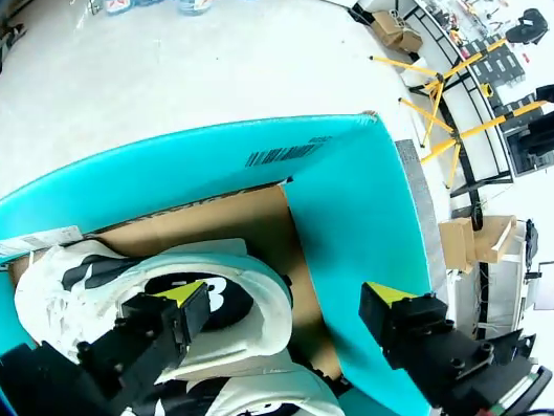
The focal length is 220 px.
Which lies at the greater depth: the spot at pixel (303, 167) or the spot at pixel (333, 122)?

Farther: the spot at pixel (303, 167)

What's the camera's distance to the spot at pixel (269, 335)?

I'd estimate 4.2 inches.

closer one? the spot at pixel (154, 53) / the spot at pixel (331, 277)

The spot at pixel (331, 277), it seems.

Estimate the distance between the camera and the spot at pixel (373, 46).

About 65.0 inches.

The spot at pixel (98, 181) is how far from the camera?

The depth is 2.8 inches.

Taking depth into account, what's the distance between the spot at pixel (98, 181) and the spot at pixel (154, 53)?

Somewhere around 56.5 inches.

